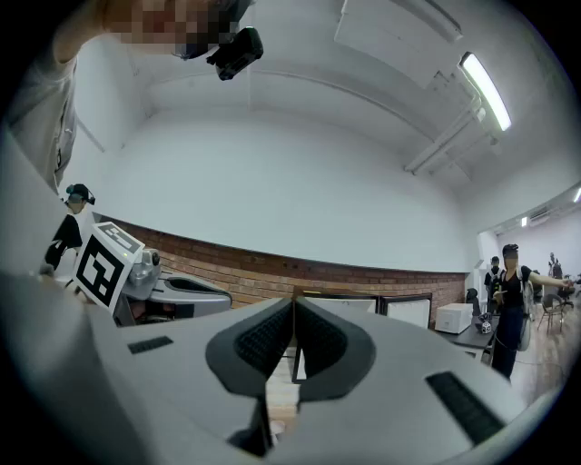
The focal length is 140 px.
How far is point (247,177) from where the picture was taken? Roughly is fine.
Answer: 1027 mm
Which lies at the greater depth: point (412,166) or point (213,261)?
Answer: point (412,166)
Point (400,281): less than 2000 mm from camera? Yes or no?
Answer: yes
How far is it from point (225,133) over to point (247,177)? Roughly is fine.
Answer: 665 mm
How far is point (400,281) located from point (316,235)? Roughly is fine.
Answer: 1054 mm
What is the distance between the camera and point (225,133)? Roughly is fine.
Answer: 1139 mm
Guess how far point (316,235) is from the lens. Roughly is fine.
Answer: 981 mm
